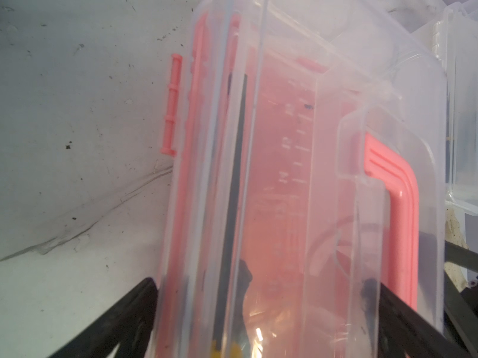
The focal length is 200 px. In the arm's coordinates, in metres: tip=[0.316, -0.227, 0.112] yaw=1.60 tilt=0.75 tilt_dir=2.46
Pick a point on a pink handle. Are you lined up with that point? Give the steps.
Pink handle: pixel (387, 167)
Going straight down, the gripper lands at: (207, 245)
Gap right in the picture ~ 0.036 m
Gap up in the picture ~ 0.053 m
Picture right, in the arm's axes = (cos(yaw), sin(yaw)) = (cos(1.60), sin(1.60)) = (-0.029, 1.000)
Picture up, in the arm's axes = (-sin(yaw), cos(yaw)) = (-1.000, -0.029)
Move = gap right * picture right + gap up * picture up = 0.036 * (-0.029, 1.000) + 0.053 * (-1.000, -0.029) = (-0.054, 0.034) m
Target = tip + move = (0.316, -0.227) + (-0.054, 0.034) = (0.262, -0.193) m
Length of the move = sqrt((-0.054)**2 + 0.034**2) = 0.064 m
Lined up (within 0.02 m)? 0.064 >= 0.02, so no
